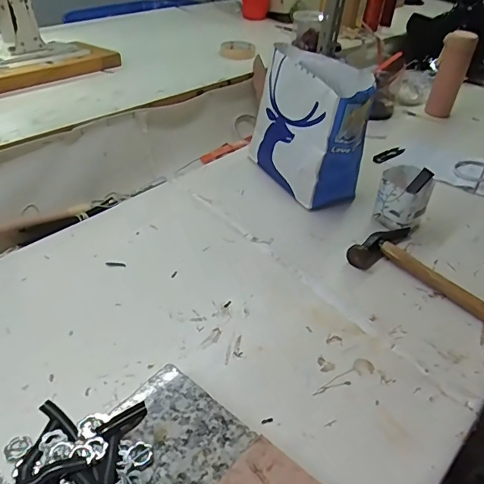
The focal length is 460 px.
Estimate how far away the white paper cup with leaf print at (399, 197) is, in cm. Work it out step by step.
Edges: (403, 164), (403, 228)
Actual size ≈ 10.8 cm
Apparent size = 228 − 164 = 64 px
Depth = focal length × actual size / apparent size = 460 × 10.8 / 64 = 77.6 cm
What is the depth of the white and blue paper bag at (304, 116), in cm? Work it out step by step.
Edges: (338, 60), (305, 208)
Actual size ≈ 27.8 cm
Apparent size = √((338 − 305)² + (208 − 60)²) = 152 px
Depth = focal length × actual size / apparent size = 460 × 27.8 / 152 = 84.1 cm
